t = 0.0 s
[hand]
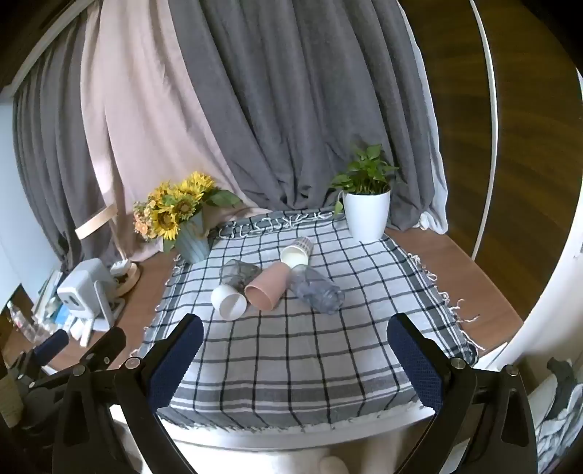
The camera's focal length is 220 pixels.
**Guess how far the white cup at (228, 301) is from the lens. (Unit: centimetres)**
45.4 centimetres.

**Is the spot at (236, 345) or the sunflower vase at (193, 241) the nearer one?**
The spot at (236, 345).

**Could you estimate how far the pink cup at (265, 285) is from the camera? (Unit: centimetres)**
46.1 centimetres.

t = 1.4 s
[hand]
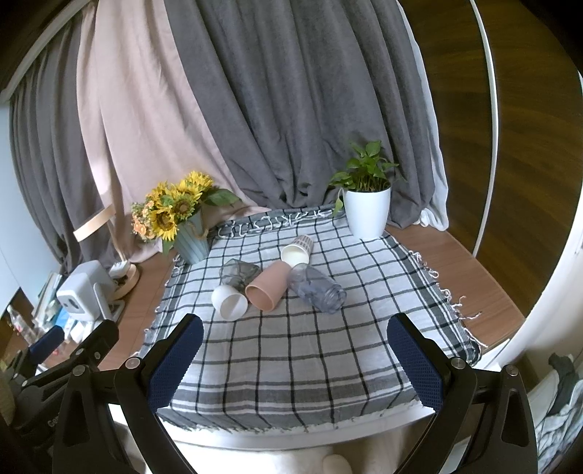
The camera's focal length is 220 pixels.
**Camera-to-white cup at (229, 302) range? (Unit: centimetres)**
45.0 centimetres.

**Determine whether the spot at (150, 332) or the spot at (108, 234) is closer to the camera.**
The spot at (150, 332).

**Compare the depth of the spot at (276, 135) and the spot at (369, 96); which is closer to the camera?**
The spot at (369, 96).

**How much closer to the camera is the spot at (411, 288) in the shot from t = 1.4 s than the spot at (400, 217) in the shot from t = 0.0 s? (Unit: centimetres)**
20.3 centimetres.

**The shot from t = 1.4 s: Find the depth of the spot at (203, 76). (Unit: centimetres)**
47.5 centimetres.

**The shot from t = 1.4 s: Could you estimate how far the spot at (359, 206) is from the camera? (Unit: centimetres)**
57.5 centimetres.

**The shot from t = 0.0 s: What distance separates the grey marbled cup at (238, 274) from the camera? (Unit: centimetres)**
55.6 centimetres.

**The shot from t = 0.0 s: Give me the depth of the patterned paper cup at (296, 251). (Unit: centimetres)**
55.6 centimetres.

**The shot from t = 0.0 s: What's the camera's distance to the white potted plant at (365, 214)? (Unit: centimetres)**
58.7 centimetres.

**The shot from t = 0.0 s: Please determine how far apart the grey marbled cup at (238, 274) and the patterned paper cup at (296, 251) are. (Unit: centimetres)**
15.7 centimetres.

